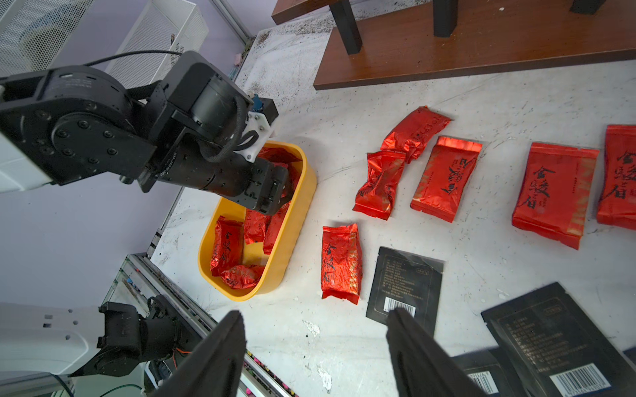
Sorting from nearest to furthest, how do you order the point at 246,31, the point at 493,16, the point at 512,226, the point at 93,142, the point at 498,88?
the point at 93,142 → the point at 512,226 → the point at 498,88 → the point at 493,16 → the point at 246,31

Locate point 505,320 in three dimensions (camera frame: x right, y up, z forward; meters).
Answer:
(0.201, -0.123, 0.233)

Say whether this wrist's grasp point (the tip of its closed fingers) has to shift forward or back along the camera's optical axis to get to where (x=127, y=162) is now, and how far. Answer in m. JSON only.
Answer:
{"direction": "forward", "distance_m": 0.089}

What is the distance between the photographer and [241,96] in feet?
0.694

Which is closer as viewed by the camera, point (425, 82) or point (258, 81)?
point (425, 82)

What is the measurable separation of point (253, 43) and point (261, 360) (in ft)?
2.549

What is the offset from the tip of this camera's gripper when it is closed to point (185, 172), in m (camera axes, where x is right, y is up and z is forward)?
(-0.130, 0.071, 0.129)

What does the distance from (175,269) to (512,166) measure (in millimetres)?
641

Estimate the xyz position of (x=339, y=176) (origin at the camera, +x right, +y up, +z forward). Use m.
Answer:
(0.045, 0.028, 0.388)

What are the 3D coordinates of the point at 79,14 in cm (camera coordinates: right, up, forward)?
(-39.9, 28.5, 37.7)

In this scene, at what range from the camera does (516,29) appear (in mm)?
314

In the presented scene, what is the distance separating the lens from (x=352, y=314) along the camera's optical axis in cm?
30.5

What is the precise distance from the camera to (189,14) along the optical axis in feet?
1.562

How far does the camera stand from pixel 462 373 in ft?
0.204

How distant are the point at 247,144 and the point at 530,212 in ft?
1.100

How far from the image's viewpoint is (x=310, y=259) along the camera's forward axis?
0.362 meters

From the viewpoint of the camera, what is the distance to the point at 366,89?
0.425 m

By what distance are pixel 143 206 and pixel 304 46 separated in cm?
59.3

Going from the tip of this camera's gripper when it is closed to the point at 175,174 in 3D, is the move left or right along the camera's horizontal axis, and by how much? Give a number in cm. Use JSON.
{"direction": "left", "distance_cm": 13.6}

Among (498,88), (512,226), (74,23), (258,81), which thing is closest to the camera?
(512,226)

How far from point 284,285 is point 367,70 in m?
0.391

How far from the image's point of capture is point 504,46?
31.4cm

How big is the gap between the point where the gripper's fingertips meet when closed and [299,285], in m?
0.274

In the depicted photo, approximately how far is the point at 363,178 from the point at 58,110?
33.5 centimetres

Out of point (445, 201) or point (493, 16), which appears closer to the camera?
point (445, 201)

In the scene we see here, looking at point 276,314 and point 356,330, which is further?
point 276,314

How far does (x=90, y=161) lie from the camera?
17.2 cm
